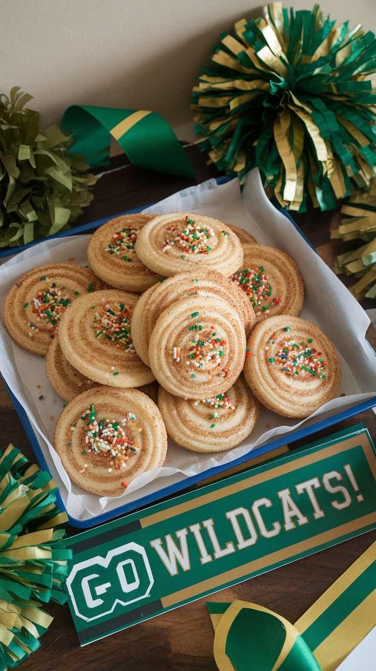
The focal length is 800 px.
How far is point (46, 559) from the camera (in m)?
0.483
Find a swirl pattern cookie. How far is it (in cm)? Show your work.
Position in the image: (179, 291)
Edges: (135, 318), (235, 287)
Apparent size = sqrt((235 - 135)^2 + (318 - 287)^2) = 105 px
Real size ≈ 7.0 cm
Distance from the camera = focal length * real size / apparent size = 800 * 7.0 / 105 = 53.3 cm
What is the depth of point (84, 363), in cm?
52.4
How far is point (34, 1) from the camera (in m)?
0.539
